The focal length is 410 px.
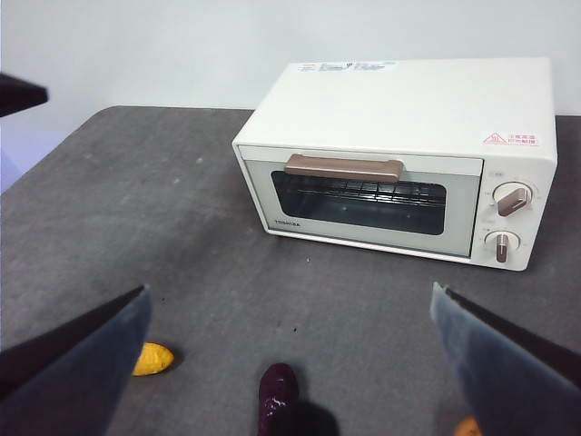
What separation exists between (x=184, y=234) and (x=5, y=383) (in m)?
0.648

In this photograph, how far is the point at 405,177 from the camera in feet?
1.522

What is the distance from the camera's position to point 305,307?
56.0cm

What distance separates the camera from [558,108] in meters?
0.726

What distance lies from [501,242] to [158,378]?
45.2 cm

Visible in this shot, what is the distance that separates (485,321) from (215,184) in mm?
717

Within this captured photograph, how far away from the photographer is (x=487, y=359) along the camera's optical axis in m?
0.104

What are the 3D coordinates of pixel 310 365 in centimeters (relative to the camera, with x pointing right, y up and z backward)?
(1.5, -18.2, -50.1)

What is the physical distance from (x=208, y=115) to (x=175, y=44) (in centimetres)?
16.5

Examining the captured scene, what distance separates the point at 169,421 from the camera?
19.12 inches

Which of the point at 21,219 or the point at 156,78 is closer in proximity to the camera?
the point at 21,219

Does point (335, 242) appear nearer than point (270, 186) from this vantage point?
No

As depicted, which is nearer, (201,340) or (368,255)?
(201,340)

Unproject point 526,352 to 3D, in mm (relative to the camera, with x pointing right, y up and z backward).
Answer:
(50, -30, -90)

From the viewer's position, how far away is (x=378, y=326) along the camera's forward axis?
52.1 centimetres

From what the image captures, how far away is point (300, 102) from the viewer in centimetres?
54.9

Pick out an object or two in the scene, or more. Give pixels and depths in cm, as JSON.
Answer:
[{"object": "oven", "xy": [400, 163], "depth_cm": 44.6}]

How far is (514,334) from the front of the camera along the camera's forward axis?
9.8 cm
